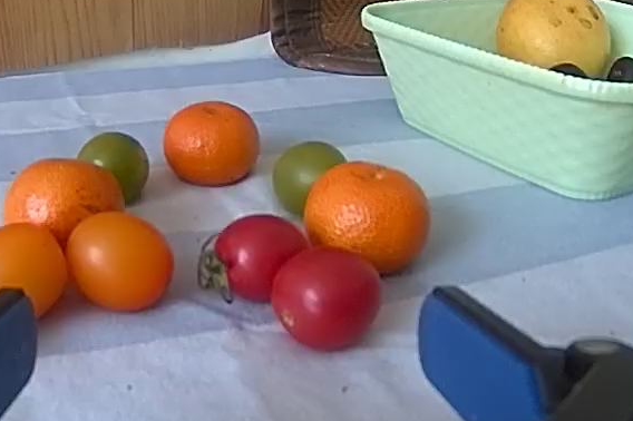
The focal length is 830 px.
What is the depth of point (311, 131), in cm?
39.2
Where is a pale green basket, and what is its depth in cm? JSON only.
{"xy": [567, 135], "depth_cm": 30.4}
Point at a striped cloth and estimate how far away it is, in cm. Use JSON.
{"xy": [184, 412], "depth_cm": 20.3}
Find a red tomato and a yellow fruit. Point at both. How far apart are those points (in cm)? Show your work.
Red tomato: pixel (327, 291), depth ≈ 22.1 cm
Yellow fruit: pixel (549, 25), depth ≈ 41.0 cm
Offset in the image plane ≈ 16.7 cm
Depth offset = 41.0 - 22.1 = 18.9 cm
Straight-line distance = √(offset in the image plane² + depth offset²) = √(16.7² + 18.9²) = 25.2 cm
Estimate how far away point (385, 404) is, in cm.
20.6
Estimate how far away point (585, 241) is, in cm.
28.7
